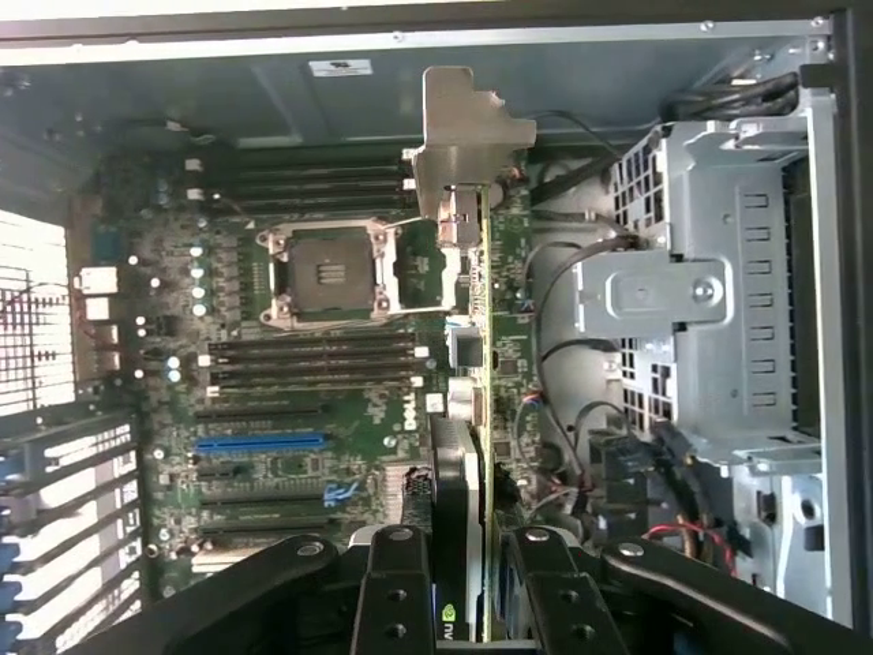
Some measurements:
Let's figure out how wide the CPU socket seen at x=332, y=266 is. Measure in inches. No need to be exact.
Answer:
Around 3 inches, I'd say.
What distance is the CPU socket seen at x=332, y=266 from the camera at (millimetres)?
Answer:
I'd estimate 379 millimetres.
